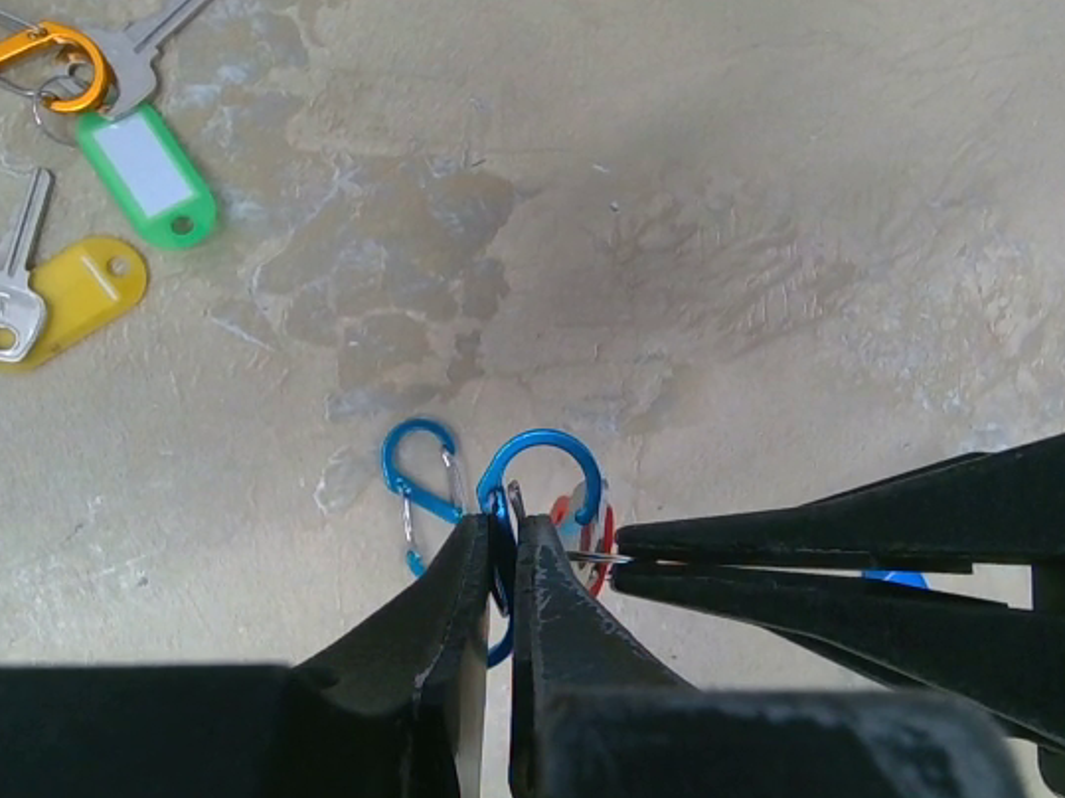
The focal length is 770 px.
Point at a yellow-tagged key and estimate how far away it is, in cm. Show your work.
Pixel: (58, 299)
Edges: (39, 265), (83, 337)
Apparent span = sqrt((83 - 39)**2 + (337 - 265)**2) = 84 px
True span ~ 2.2 cm
Distance = focal length * true span / apparent span = 770 * 2.2 / 84 = 20.2 cm
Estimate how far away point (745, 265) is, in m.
0.266
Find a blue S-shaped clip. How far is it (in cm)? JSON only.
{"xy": [544, 465], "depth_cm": 24.6}
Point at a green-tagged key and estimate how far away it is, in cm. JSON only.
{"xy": [149, 170], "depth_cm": 20.9}
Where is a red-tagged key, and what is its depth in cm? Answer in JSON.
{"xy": [591, 526], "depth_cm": 14.5}
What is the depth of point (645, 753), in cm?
3.1
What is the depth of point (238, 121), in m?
0.221
